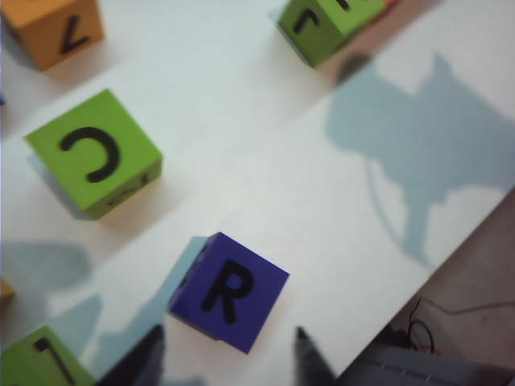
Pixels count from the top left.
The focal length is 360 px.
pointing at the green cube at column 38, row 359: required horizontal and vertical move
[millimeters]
left: 103 millimeters; down: 81 millimeters
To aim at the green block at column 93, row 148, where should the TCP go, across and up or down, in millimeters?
left: 85 millimeters; up: 4 millimeters
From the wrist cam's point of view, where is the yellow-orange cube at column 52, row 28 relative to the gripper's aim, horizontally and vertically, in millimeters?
left: 119 millimeters; up: 60 millimeters
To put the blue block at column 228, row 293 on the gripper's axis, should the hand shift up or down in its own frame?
down
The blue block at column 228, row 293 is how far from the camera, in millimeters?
205 millimeters
